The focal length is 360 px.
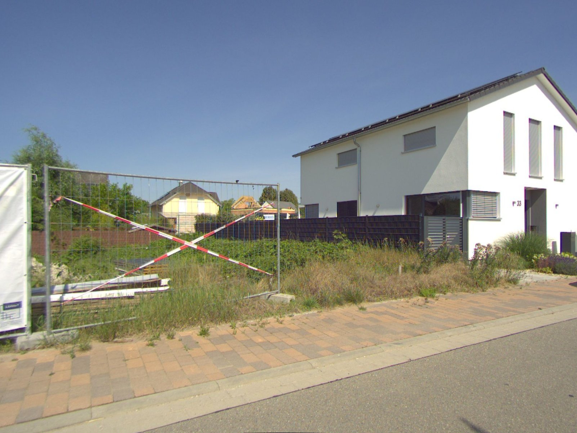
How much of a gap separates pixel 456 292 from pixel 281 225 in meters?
12.3

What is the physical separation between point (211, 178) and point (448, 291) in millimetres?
5229

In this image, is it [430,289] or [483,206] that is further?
[483,206]

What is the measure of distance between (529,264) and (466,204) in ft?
8.87

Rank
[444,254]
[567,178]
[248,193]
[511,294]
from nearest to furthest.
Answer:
[511,294] → [444,254] → [567,178] → [248,193]

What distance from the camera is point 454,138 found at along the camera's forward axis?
42.5 ft

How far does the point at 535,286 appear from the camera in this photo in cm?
809

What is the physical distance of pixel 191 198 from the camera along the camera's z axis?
53.1 metres

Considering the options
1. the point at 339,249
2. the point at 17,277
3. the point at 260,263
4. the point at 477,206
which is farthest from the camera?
the point at 477,206

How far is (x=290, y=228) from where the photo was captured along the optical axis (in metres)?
18.2

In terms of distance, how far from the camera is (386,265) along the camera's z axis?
358 inches

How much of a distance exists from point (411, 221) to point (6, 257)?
10511mm

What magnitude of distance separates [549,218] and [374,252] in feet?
35.6

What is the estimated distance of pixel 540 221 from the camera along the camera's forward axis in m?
15.2

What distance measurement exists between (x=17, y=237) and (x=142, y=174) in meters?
1.53

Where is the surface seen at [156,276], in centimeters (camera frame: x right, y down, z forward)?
(-249, 109, 667)

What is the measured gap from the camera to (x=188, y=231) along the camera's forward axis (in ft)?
93.4

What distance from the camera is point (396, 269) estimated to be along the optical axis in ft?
28.0

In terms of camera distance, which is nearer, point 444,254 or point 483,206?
point 444,254

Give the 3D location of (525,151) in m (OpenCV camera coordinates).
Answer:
(9.80, -2.60, 14.79)

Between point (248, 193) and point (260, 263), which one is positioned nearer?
point (260, 263)

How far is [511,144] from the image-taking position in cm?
1412

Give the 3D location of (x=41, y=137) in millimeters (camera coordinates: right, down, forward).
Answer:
(-21442, -6583, 30667)
